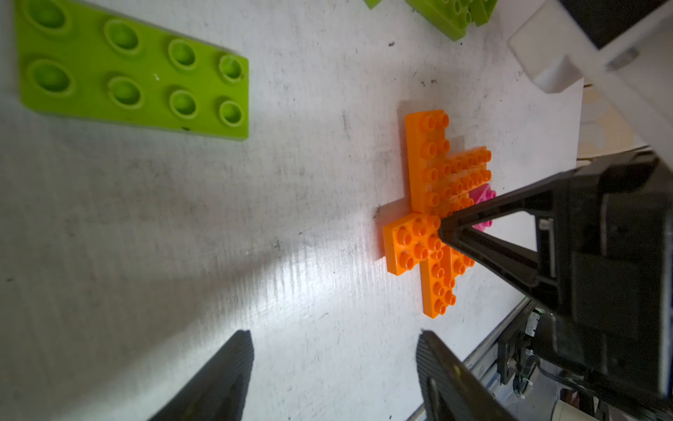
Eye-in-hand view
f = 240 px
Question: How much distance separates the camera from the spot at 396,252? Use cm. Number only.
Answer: 15.8

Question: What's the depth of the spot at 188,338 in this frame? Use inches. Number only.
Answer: 4.1

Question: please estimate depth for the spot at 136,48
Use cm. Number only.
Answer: 7.5

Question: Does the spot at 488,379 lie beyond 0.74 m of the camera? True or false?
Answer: False.

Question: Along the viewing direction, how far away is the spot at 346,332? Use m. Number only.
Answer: 0.158

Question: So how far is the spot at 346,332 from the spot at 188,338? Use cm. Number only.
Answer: 9.4

